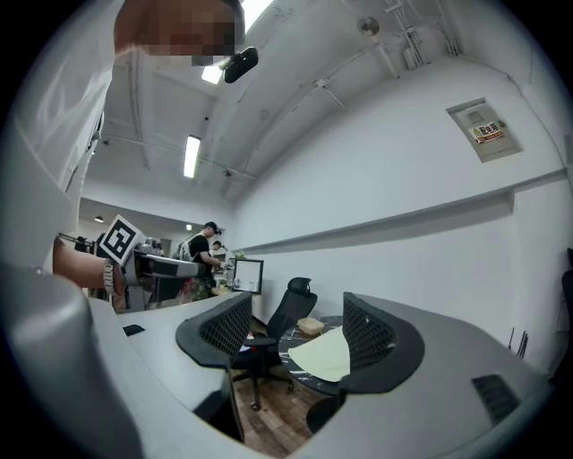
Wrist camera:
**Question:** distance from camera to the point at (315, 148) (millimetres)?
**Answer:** Approximately 1650 millimetres.

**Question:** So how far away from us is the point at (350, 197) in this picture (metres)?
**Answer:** Approximately 1.146 metres.

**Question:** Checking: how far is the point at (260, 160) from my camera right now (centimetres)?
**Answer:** Approximately 254.6 centimetres.

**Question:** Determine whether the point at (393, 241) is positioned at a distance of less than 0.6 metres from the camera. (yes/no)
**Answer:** No.

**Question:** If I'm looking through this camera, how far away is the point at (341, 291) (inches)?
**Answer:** Approximately 46.8 inches.

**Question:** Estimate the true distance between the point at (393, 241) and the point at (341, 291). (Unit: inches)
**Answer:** Approximately 26.0 inches.

